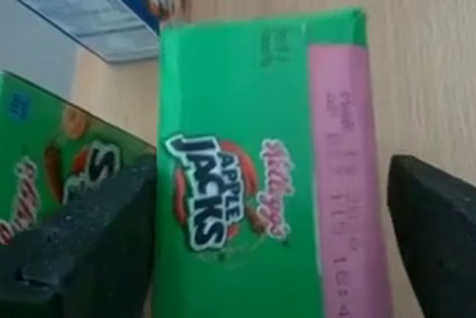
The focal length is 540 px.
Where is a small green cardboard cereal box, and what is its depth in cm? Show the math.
Location: (268, 280)
Opposite edges: (158, 193), (378, 193)
Size in pixels = 378 - 158 = 220 px
Physical size ≈ 3.8 cm
Distance from the camera = focal length · physical size / size in pixels = 540 · 3.8 / 220 = 9.3 cm
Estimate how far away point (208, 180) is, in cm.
9.5
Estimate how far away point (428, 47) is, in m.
0.215
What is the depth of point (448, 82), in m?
0.208
